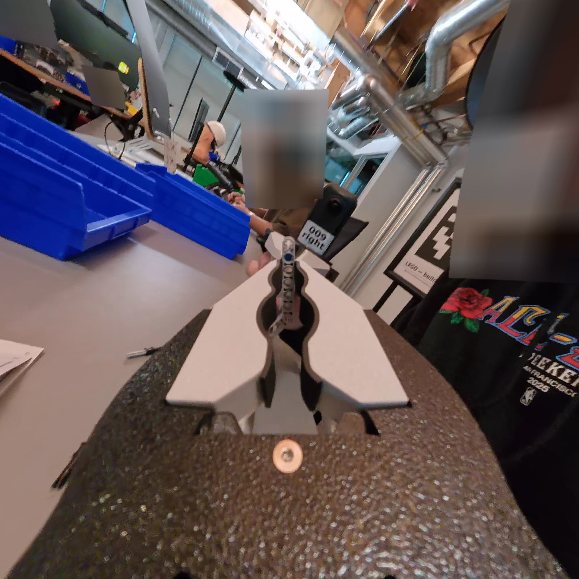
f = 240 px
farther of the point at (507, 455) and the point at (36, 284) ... the point at (36, 284)
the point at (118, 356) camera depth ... 229 mm
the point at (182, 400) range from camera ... 64 mm
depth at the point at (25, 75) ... 2197 mm
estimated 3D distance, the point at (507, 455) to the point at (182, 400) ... 270 mm
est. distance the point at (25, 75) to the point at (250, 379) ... 3745 mm
